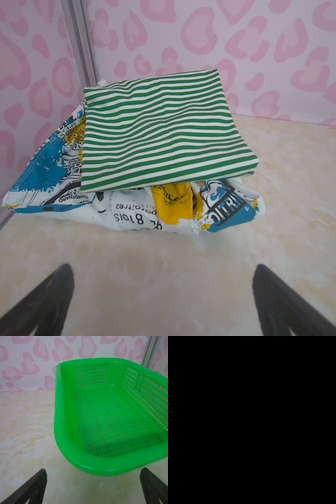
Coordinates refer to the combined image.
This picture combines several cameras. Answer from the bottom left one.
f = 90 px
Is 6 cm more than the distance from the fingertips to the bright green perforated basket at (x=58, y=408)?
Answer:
nope
